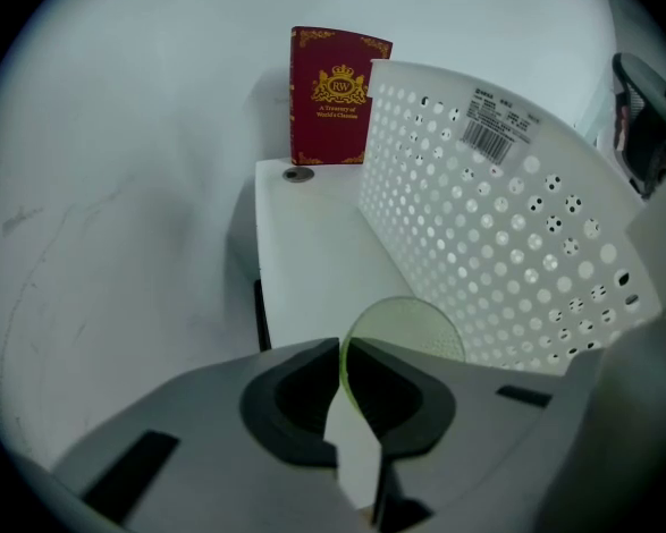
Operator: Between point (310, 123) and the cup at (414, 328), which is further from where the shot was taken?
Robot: Point (310, 123)
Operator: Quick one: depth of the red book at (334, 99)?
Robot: 0.240 metres
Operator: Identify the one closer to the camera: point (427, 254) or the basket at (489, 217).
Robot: The basket at (489, 217)
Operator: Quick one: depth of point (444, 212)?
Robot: 0.124 metres
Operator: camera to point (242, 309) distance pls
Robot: 0.649 metres
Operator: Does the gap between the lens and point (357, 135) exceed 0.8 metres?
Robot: No
